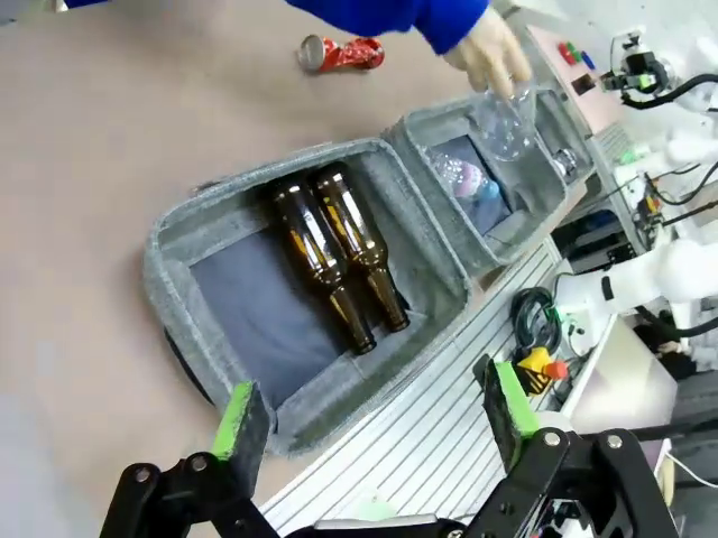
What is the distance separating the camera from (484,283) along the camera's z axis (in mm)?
590

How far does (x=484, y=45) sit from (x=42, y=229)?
1.573 feet

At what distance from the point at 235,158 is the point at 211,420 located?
0.270 metres

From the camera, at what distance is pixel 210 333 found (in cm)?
34.6

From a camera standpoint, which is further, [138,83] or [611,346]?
[611,346]

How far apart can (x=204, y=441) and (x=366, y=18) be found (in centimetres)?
42.9

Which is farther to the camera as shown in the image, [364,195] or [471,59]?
[364,195]

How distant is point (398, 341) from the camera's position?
17.97 inches

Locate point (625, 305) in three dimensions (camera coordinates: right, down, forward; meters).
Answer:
(0.613, 0.069, 0.799)

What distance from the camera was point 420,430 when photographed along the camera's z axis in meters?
0.623

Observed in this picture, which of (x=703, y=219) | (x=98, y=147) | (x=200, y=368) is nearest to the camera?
(x=200, y=368)

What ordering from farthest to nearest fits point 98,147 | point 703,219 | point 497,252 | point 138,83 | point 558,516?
point 703,219 > point 558,516 > point 497,252 > point 138,83 > point 98,147

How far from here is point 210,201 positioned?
0.311 meters

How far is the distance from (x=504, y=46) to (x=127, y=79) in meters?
0.420

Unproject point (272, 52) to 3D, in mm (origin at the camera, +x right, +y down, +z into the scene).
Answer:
(-117, -300, 482)

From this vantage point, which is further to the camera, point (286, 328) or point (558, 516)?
point (558, 516)

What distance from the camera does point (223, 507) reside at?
3.26 inches

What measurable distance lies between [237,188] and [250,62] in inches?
9.48

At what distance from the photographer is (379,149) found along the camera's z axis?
1.441 ft

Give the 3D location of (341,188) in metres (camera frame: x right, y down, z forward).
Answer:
(-0.018, -0.090, 0.414)

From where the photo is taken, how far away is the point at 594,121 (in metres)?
1.609

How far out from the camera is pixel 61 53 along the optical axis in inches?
12.37

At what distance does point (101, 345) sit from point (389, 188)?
33.8 cm
